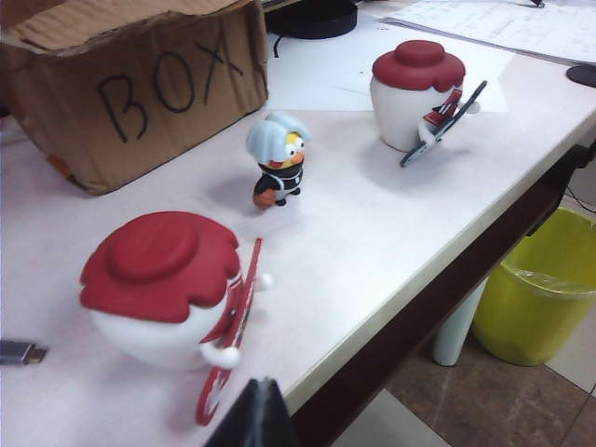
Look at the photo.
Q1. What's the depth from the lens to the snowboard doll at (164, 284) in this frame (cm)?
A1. ~16.1 cm.

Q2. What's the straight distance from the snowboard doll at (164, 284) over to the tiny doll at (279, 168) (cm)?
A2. ~12.3 cm.

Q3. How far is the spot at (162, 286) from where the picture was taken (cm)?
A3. ~16.1 cm.

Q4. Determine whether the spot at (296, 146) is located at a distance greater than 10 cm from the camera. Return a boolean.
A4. True

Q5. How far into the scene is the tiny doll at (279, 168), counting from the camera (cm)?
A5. ~26.3 cm.

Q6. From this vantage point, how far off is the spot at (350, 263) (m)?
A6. ~0.252 m.

